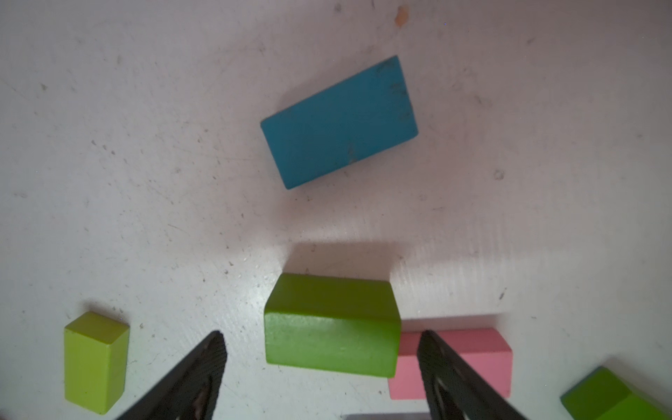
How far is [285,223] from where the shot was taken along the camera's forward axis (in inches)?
4.94

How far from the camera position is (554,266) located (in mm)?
116

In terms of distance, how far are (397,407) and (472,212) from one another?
0.126 meters

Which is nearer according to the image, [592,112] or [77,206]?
[592,112]

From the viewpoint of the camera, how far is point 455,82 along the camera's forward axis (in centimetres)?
10.1

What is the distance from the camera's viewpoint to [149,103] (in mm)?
115

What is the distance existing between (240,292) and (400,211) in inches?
3.96

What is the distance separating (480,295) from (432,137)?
0.271ft

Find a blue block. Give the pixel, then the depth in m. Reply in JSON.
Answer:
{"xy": [340, 122], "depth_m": 0.097}

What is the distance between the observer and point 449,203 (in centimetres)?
11.4

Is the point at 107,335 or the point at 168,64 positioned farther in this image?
the point at 107,335

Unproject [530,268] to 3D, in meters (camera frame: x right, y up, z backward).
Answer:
(0.103, -0.028, -0.118)

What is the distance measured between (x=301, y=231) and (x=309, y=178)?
0.033 meters

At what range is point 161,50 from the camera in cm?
10.8

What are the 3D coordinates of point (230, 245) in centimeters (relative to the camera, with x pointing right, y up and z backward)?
(-5.3, -1.8, -13.1)

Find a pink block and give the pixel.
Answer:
[468,359]

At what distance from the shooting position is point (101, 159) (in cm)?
12.4

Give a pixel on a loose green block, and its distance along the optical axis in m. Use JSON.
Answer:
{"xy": [331, 327], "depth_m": 0.107}

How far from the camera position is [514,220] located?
11.2 centimetres

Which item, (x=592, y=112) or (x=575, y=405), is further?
(x=575, y=405)
